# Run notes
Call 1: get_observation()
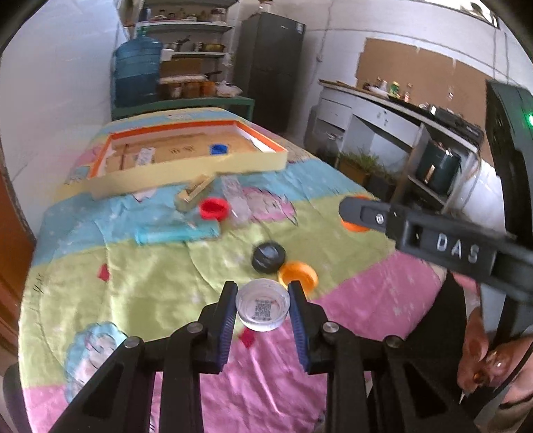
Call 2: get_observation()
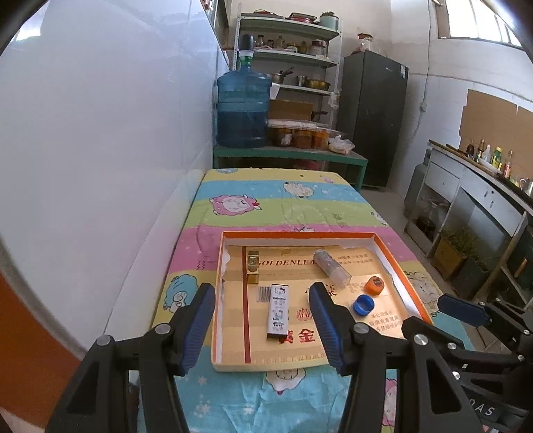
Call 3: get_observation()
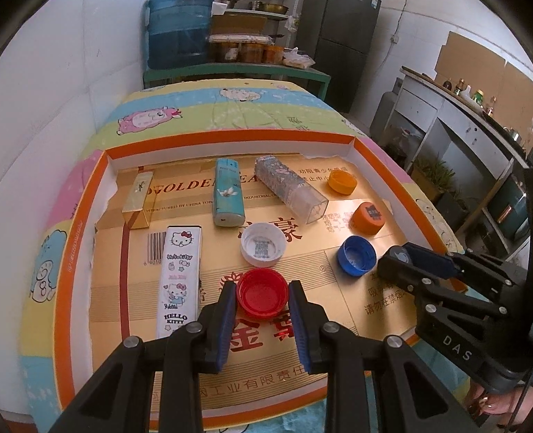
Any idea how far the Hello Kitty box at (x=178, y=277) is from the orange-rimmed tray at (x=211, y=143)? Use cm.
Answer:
14.6cm
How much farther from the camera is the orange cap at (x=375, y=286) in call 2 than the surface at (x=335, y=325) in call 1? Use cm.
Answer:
21.5cm
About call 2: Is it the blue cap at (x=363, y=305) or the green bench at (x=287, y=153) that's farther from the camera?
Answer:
the green bench
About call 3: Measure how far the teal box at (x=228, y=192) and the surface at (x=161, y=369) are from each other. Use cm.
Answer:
13.0cm
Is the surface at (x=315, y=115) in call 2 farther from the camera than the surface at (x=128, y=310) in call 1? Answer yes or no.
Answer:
yes
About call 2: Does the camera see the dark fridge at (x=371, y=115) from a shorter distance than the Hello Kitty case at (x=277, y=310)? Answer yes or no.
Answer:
no
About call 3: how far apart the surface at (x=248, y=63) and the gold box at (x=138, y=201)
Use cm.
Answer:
88.7cm
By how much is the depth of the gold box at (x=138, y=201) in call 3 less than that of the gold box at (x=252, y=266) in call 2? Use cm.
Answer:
16.9cm
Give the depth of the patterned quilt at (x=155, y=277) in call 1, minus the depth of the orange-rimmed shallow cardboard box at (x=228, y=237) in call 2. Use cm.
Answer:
-21.4cm
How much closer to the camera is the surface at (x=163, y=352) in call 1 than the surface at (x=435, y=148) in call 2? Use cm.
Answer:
97.9cm
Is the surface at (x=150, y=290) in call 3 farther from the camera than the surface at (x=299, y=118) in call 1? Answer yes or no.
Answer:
no
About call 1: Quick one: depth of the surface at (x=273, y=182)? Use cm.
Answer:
30.6cm
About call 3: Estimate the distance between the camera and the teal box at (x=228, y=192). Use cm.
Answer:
16.3cm
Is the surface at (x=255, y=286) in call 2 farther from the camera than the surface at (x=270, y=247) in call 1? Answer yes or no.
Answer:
yes
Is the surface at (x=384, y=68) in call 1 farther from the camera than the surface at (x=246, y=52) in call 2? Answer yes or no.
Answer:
yes
